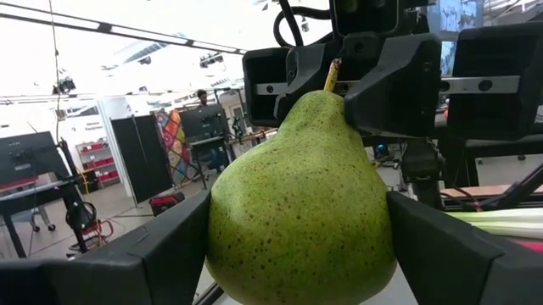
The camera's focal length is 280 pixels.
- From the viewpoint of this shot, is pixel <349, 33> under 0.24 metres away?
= Yes.
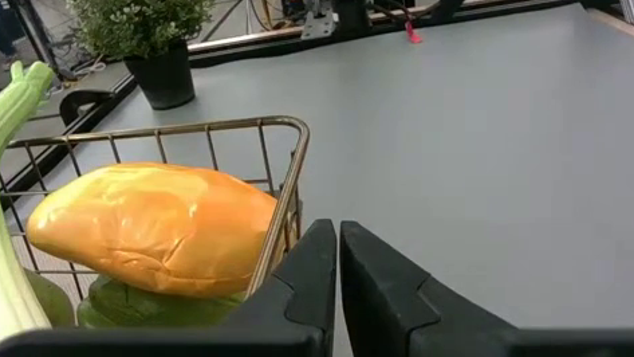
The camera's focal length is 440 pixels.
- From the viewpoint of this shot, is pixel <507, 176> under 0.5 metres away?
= Yes.
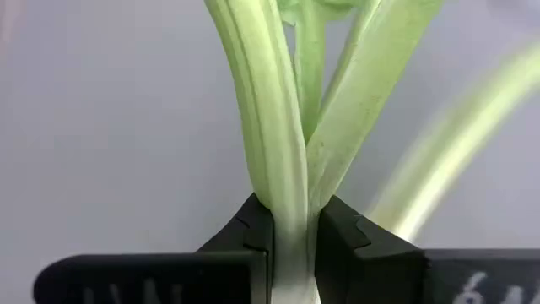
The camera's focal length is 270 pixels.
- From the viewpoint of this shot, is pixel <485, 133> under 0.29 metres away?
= Yes.
